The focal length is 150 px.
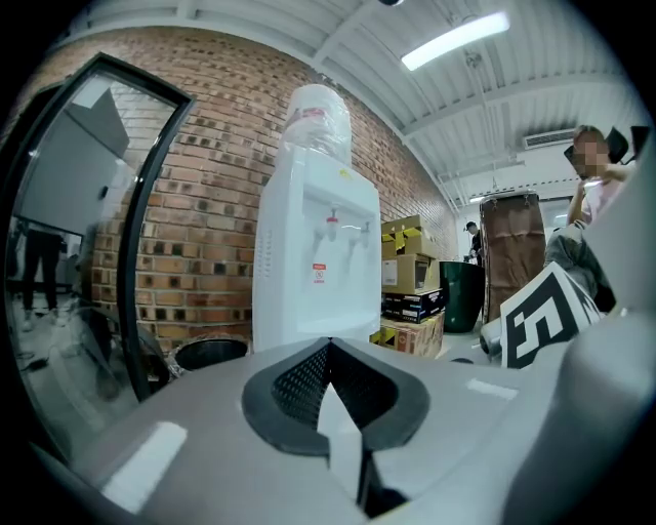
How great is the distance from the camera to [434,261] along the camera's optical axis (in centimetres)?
99.8

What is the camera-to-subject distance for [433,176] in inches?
106.39

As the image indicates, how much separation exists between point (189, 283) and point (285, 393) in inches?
24.38

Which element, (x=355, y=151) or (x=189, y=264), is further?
(x=355, y=151)

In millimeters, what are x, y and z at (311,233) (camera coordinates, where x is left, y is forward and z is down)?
(36, 326, -60)

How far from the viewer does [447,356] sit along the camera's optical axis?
2.723ft

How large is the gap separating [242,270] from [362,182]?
0.538 metres

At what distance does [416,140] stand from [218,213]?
341.0 centimetres

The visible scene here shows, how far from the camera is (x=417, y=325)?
2.336 feet

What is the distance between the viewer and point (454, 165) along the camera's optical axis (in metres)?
2.675

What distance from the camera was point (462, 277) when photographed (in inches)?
44.42

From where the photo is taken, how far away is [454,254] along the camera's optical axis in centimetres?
345.3

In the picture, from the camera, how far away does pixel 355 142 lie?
108.8 cm

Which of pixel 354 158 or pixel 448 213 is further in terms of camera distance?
pixel 448 213

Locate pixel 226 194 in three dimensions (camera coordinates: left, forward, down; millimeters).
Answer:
(418, 539, -276)

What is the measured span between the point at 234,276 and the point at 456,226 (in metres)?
5.715

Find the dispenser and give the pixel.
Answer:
(313, 267)
